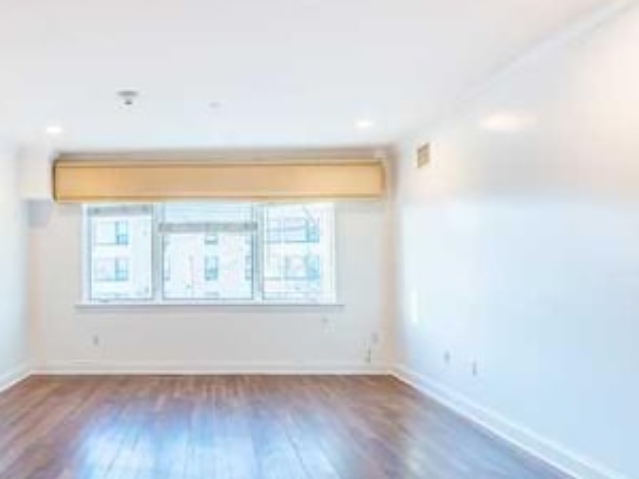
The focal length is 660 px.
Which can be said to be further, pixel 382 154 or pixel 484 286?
pixel 382 154

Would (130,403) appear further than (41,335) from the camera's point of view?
No

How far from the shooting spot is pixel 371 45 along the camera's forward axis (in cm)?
408

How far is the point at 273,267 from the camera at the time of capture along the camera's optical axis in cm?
753

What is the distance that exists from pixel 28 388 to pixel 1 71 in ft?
10.7

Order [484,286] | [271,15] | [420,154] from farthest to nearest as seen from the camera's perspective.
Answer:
[420,154]
[484,286]
[271,15]

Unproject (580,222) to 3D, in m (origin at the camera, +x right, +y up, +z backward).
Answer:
(1.34, 0.08, -3.92)

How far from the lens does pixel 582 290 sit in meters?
3.88

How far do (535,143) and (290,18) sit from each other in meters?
1.76

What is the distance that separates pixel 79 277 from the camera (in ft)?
22.9

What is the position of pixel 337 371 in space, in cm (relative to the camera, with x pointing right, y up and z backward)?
(15, -145, -737)

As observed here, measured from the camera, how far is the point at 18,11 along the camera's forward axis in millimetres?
3150

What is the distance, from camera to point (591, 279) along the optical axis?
3.81m

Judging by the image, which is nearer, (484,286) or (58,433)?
(58,433)

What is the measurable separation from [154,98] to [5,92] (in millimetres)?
1084

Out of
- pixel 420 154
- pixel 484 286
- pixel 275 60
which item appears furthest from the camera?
pixel 420 154

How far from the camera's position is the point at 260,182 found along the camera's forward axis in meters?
7.22

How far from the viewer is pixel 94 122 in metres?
5.54

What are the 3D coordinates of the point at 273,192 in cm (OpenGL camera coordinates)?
(-53, 49, -722)

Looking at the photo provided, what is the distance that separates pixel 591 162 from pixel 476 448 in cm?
188

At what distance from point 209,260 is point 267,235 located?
711 mm

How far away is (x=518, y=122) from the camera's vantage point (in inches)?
182

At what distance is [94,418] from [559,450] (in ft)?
10.3
